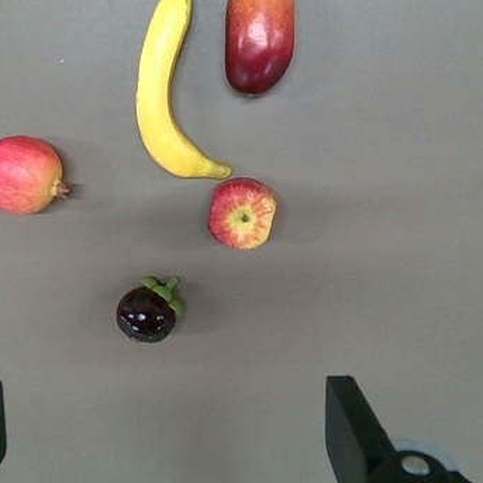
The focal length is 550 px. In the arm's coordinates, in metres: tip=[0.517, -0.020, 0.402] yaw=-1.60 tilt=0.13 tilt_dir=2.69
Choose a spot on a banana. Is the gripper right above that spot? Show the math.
Banana: pixel (161, 95)
Where the gripper would land: (213, 167)
Gap right in the image ≈ -0.047 m
Gap up in the image ≈ 0.074 m
Image right, in the arm's axes = (cos(yaw), sin(yaw)) = (cos(-1.60), sin(-1.60)) = (-0.029, -1.000)
Image up, in the arm's axes = (-sin(yaw), cos(yaw)) = (1.000, -0.029)
Move = gap right × image right + gap up × image up = -0.047 × (-0.029, -1.000) + 0.074 × (1.000, -0.029) = (0.075, 0.045) m
New position = tip + move = (0.517, -0.020) + (0.075, 0.045) = (0.592, 0.025) m
Distance to move = √(0.075² + 0.045²) = 0.087 m
Lined up (within 0.02 m)? 0.087 ≥ 0.02, so no
